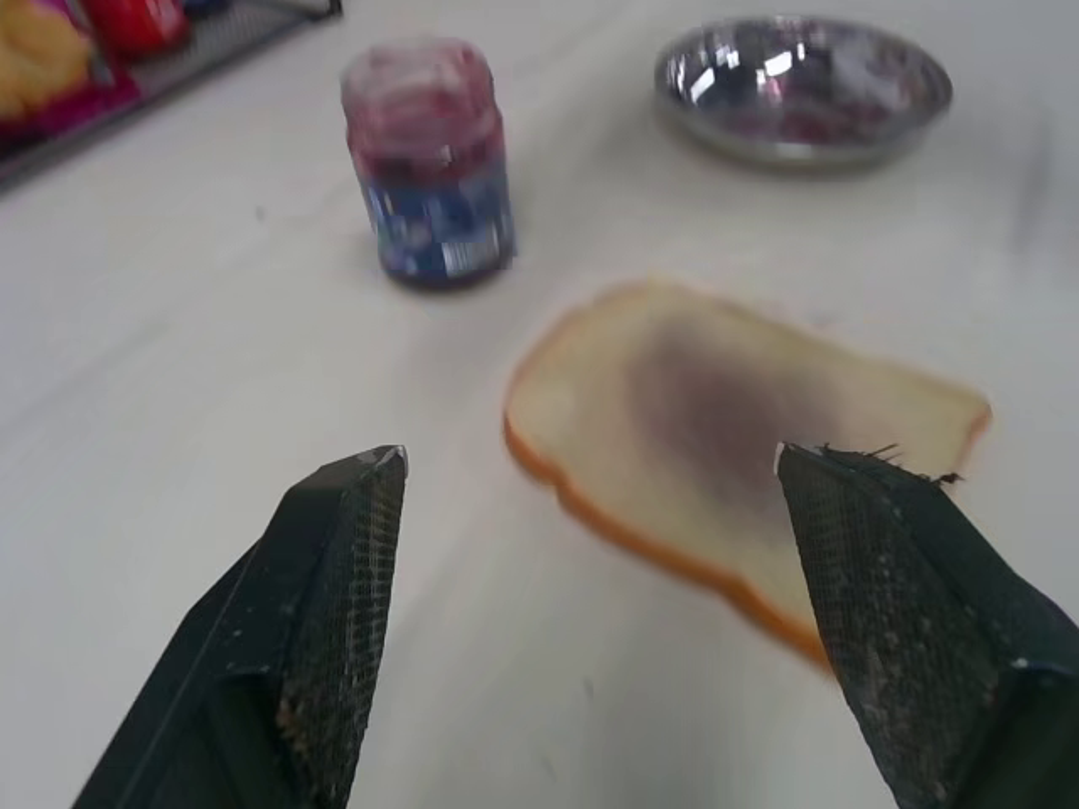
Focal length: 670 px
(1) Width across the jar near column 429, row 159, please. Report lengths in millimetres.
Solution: 53 millimetres.
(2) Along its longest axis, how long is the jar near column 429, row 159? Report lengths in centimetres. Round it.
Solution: 9 centimetres.
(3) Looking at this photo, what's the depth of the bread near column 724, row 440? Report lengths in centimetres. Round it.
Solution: 20 centimetres.
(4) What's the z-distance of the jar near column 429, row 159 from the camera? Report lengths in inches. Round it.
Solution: 9 inches.
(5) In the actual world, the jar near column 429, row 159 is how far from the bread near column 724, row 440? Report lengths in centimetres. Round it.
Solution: 13 centimetres.
